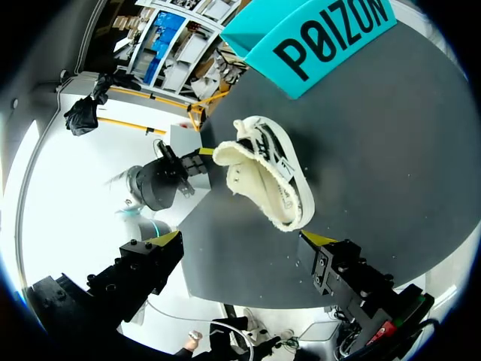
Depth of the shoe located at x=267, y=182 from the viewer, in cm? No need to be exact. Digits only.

26

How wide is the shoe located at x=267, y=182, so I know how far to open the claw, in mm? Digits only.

126

